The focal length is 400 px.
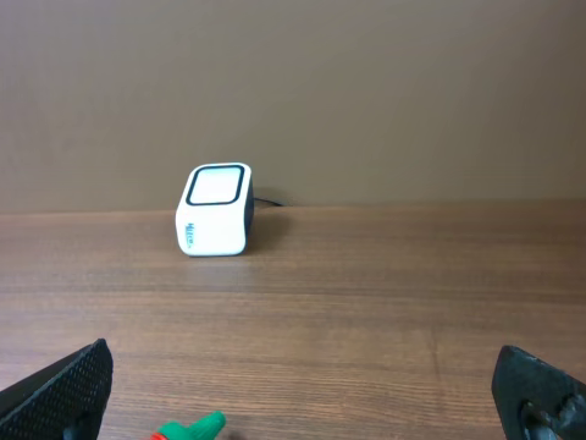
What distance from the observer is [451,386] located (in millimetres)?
301

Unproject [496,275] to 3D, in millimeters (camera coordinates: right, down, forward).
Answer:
(222, 60, 425)

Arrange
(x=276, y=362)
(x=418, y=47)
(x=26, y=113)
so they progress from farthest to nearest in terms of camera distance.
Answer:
(x=26, y=113) → (x=418, y=47) → (x=276, y=362)

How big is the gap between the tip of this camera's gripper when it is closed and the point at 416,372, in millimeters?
259

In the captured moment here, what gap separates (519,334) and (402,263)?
14.8cm

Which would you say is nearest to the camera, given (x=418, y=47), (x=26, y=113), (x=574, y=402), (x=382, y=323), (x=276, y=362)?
(x=574, y=402)

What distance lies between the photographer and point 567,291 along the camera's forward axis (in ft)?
1.28

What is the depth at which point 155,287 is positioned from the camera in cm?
46.5

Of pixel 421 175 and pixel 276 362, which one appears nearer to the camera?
pixel 276 362

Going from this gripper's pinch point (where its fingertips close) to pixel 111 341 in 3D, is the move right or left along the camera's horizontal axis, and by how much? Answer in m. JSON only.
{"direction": "left", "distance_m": 0.177}

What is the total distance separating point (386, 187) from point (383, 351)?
1.065 ft

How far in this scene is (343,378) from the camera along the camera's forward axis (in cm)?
32.0

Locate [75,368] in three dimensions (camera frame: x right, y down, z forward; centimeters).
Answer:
(-4.4, 3.0, 8.1)

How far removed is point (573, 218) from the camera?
1.727 feet

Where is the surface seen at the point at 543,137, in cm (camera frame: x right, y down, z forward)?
(35.7, -11.7, 54.9)

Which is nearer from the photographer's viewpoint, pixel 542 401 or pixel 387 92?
pixel 542 401

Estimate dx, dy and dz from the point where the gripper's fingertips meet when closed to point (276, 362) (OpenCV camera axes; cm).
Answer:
(-1.6, 8.8, 24.7)

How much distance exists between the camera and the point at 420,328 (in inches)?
14.28

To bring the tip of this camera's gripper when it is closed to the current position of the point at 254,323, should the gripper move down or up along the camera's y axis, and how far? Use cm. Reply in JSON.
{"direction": "down", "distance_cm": 6.7}

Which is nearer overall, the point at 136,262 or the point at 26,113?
the point at 136,262

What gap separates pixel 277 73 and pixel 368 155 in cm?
17.7

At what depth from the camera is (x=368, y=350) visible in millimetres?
345

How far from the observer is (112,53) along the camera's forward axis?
22.65 inches

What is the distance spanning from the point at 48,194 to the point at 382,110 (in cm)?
58.4

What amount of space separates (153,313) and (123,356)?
0.06 m

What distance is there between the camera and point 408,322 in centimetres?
37.1

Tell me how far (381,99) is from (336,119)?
6.9cm
